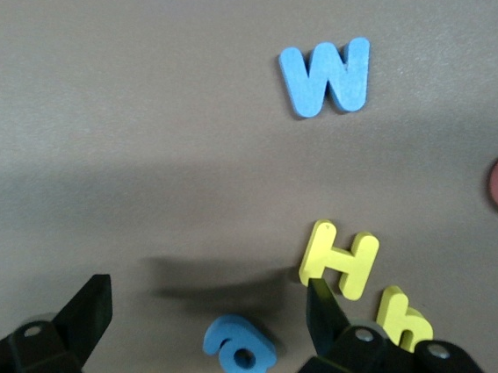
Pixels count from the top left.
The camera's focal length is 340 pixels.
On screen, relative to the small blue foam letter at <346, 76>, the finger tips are lower.
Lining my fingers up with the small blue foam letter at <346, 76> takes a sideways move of 6.1 centimetres right.
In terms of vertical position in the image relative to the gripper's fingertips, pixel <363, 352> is further down.
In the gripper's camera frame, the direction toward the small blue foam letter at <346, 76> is up.
